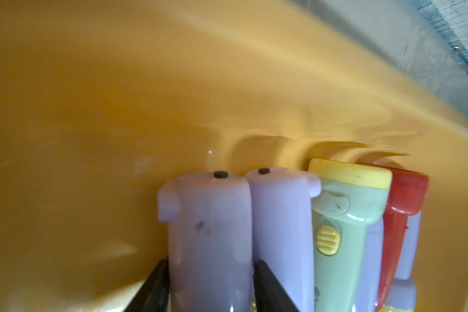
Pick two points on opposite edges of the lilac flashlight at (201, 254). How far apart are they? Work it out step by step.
Real size ≈ 3.5 cm
Opposite edges: (169, 255), (251, 254)
Size in the image = √((251 − 169)² + (255 − 254)²) = 82 px
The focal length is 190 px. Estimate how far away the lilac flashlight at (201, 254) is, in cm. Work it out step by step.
Depth = focal length × real size / size in the image = 190 × 3.5 / 82 = 8.1 cm
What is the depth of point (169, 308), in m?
0.085
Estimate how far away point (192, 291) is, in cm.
7.4
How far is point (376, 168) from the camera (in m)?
0.111
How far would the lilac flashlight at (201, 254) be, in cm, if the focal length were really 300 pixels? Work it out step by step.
Depth = focal length × real size / size in the image = 300 × 3.5 / 82 = 12.8 cm
